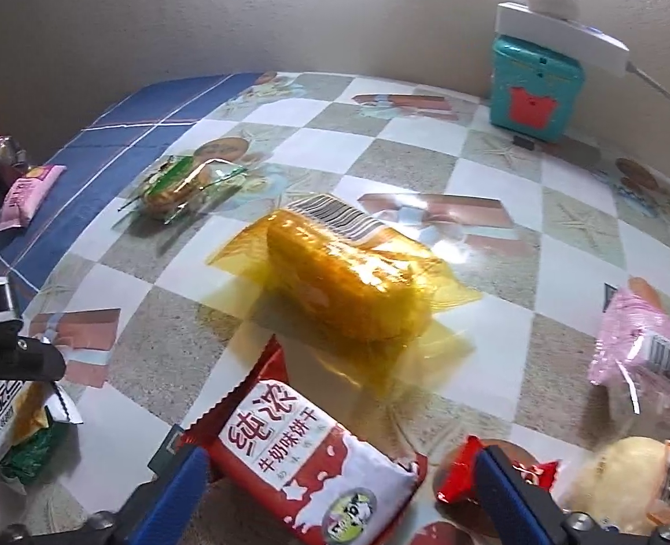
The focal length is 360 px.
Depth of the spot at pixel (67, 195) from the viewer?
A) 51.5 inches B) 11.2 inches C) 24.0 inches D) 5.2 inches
B
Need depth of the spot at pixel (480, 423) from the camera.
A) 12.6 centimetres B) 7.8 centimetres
A
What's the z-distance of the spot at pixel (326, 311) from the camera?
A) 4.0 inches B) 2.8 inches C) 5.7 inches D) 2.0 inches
C
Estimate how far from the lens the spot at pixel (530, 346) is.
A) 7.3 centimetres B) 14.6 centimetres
B
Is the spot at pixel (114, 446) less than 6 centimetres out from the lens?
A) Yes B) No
B
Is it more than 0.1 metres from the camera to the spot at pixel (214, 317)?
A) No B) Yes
B
